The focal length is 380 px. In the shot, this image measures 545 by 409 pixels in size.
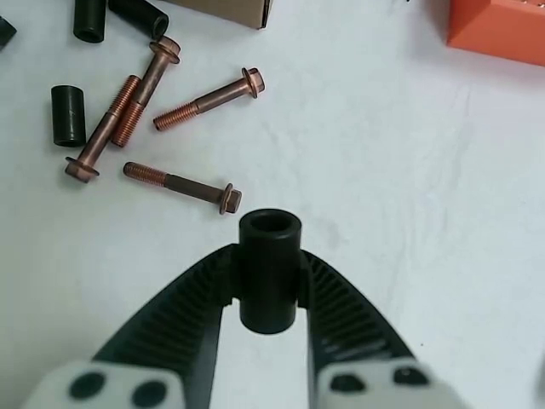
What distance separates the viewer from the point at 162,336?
0.305 ft

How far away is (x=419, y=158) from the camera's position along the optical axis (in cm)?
26.3

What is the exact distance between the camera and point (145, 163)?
0.806 feet

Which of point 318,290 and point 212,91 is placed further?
point 212,91

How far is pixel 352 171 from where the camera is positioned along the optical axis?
258 mm

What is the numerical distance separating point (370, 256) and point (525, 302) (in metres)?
0.112

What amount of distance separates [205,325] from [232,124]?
0.176 metres

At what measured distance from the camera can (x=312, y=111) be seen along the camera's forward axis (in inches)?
10.21

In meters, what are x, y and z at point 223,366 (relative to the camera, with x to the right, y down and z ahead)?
(-0.035, 0.100, 0.237)

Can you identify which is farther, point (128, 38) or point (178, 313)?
point (128, 38)

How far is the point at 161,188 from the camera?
245 mm

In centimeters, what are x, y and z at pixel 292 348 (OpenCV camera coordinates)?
(0.8, 9.1, 24.2)

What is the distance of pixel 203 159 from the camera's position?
0.818 ft

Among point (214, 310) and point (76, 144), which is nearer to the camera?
point (214, 310)

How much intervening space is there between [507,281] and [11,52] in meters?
0.359

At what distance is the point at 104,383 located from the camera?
74mm

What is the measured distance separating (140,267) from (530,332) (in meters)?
0.260

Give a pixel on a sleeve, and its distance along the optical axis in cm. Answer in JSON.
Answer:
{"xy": [270, 256], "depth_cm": 12.6}
